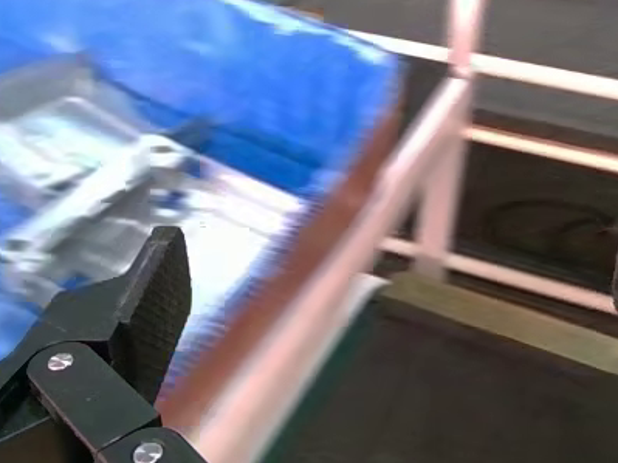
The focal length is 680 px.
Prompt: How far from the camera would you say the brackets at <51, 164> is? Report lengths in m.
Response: The depth is 0.354 m.

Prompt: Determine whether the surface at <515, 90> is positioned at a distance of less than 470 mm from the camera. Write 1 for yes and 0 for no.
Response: 0

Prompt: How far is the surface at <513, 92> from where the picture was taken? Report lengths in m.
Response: 0.977 m.

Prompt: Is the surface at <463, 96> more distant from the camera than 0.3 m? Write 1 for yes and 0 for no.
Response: 1

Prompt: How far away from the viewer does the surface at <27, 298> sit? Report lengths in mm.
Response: That's 308 mm.

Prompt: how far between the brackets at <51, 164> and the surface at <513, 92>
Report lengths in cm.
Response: My estimate is 77.9 cm.

